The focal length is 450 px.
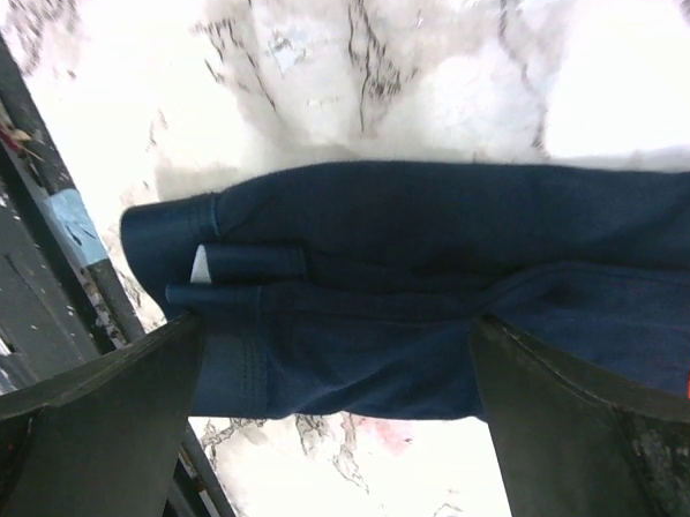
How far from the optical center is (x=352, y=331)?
143mm

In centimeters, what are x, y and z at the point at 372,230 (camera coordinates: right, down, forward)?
(0.9, -0.9, 14.1)

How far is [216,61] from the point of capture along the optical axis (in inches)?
5.27

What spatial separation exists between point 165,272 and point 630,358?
0.518 feet

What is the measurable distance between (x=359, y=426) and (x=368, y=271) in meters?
0.095

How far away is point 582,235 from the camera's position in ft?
0.439

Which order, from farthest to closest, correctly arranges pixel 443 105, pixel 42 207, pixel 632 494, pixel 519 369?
1. pixel 42 207
2. pixel 443 105
3. pixel 519 369
4. pixel 632 494

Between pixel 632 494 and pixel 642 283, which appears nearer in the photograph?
pixel 632 494

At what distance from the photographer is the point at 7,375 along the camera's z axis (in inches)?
8.80

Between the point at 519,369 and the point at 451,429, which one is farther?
the point at 451,429

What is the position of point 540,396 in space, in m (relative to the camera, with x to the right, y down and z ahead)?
(0.039, 0.028, 0.090)

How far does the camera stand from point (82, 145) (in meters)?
0.154

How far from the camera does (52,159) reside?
179 millimetres

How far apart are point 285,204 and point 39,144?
10.9cm

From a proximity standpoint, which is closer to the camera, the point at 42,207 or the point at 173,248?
the point at 173,248

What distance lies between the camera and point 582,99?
125 mm

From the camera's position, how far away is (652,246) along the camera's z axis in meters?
0.134

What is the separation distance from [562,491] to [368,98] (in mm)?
109

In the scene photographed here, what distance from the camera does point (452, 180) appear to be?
136mm

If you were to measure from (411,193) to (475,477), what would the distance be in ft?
0.501

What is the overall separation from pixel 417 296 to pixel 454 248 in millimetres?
19

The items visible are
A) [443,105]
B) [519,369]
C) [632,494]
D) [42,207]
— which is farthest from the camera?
[42,207]

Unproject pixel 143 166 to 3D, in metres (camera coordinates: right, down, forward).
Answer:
(-0.068, -0.031, 0.155)
